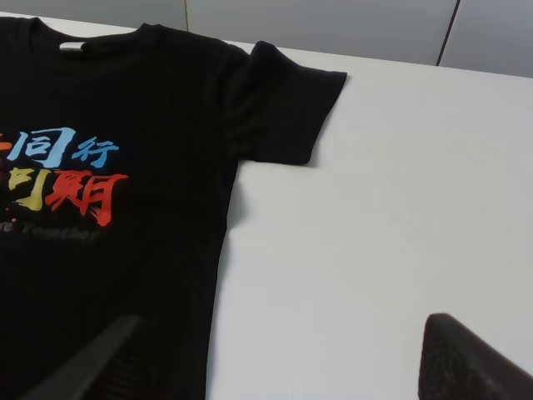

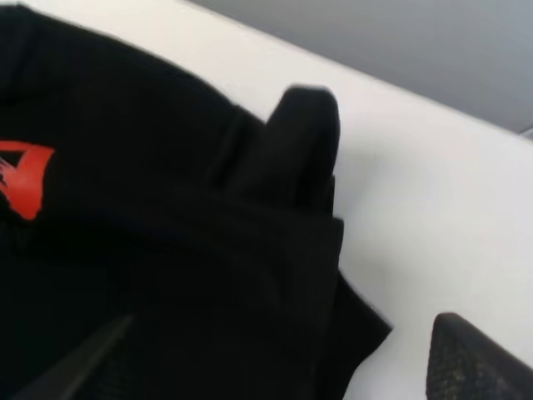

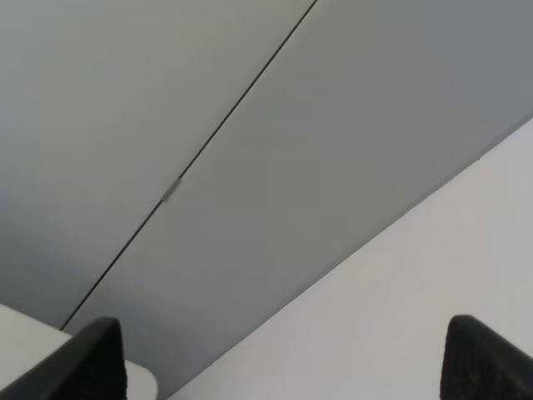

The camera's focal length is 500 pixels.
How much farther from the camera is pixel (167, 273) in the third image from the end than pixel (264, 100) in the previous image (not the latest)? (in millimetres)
166 millimetres
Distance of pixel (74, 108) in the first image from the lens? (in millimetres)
549 millimetres
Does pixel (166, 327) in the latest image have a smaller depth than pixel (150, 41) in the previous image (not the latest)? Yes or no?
no
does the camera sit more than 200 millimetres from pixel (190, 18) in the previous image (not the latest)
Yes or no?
yes
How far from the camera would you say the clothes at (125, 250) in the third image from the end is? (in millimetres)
435 millimetres
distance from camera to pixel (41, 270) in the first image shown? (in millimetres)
418 millimetres
